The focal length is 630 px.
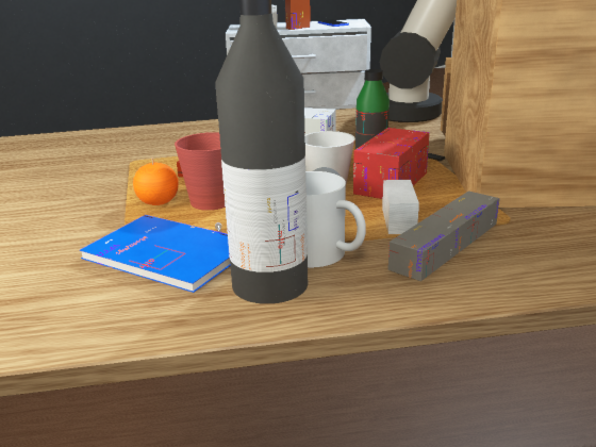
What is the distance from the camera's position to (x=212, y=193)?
2.978ft

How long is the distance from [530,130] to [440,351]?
1135 mm

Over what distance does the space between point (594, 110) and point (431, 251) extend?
0.319 m

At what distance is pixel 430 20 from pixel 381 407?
961mm

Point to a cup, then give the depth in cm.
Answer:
(329, 154), 93.5 cm

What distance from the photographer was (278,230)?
65.2cm

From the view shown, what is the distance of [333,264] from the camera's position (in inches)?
30.19

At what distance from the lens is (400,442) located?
153.4 centimetres

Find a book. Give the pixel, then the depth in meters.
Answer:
(163,252), 0.773 meters

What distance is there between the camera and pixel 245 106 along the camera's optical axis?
1.963ft

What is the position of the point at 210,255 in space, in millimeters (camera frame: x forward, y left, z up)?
(762, 107, -40)

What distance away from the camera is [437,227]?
29.88 inches

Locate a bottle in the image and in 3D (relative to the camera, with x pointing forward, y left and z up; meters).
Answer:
[371,108], at (1.040, -0.119, 0.187)

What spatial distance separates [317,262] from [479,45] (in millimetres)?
385

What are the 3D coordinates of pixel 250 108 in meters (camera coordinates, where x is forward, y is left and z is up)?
(0.598, 0.045, 0.109)

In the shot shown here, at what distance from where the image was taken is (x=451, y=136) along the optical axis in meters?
1.056

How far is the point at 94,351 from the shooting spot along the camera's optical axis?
0.611m
